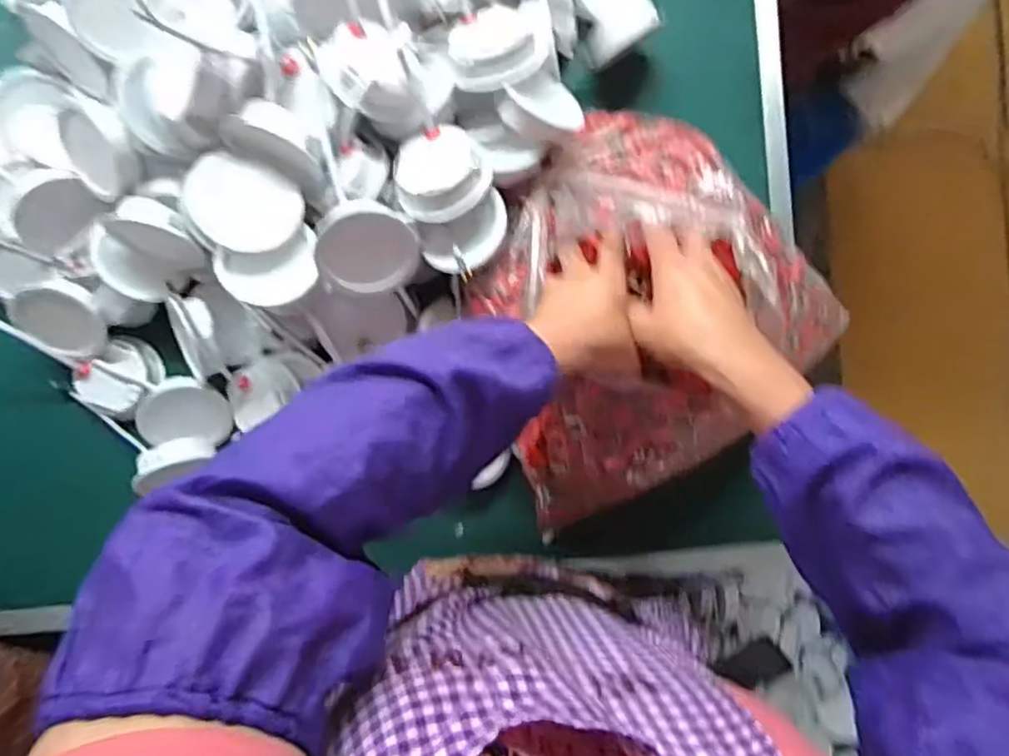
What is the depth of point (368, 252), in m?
0.471
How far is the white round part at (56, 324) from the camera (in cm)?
53.8
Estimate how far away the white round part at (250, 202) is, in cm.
46.3
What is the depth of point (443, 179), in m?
0.457
